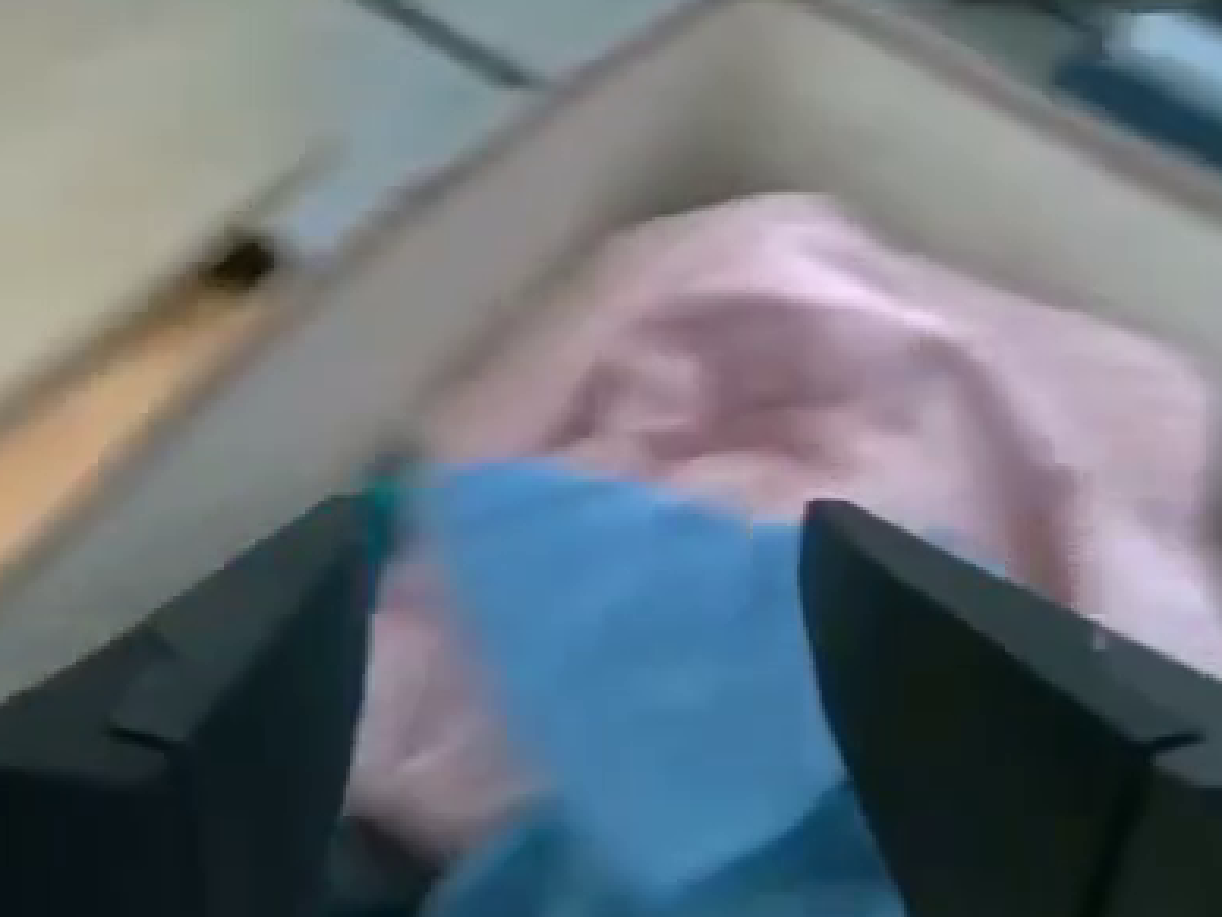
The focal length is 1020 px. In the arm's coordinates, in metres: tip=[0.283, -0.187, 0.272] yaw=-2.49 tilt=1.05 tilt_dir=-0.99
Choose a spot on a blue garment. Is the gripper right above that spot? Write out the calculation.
Blue garment: at (647, 660)
Going straight down, the gripper lands: below the picture
Gap right in the picture ≈ 0.033 m
Gap up in the picture ≈ 0.032 m
Picture right, in the arm's axes = (cos(yaw), sin(yaw)) = (cos(-2.49), sin(-2.49)) = (-0.795, -0.606)
Picture up, in the arm's axes = (-sin(yaw), cos(yaw)) = (0.606, -0.795)
Move = gap right · picture right + gap up · picture up = 0.033 · (-0.795, -0.606) + 0.032 · (0.606, -0.795) = (-0.007, -0.045) m
Target = tip + move = (0.283, -0.187) + (-0.007, -0.045) = (0.276, -0.232) m
Distance to move = √((-0.007)² + (-0.045)²) = 0.046 m
Lined up (within 0.02 m)? 0.046 ≥ 0.02, so no
